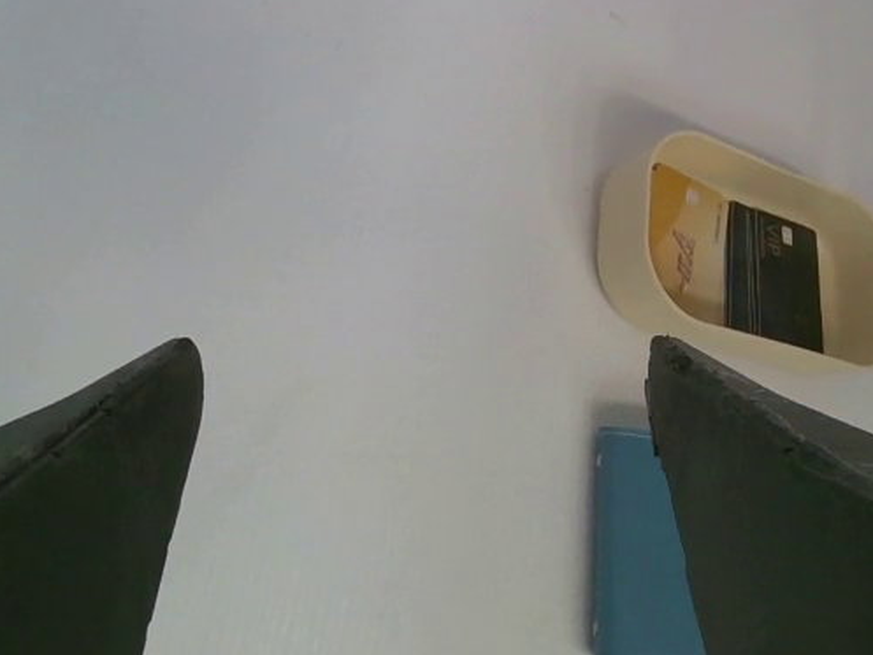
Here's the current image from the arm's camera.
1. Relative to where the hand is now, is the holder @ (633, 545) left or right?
My answer: right.
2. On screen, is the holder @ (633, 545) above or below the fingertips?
The holder @ (633, 545) appears below the fingertips in the photo.
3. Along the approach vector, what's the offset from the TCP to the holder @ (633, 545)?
Roughly 0.039 metres.
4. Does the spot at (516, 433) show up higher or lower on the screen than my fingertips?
The spot at (516, 433) is lower in the picture.
